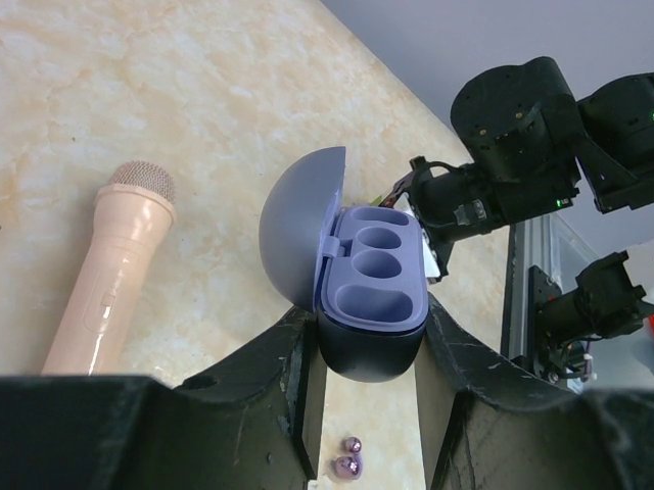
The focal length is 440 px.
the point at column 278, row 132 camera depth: 18 inches
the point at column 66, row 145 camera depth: 13 inches
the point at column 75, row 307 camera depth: 10 inches
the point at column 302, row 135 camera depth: 19 inches
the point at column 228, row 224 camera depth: 15 inches
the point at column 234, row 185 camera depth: 16 inches
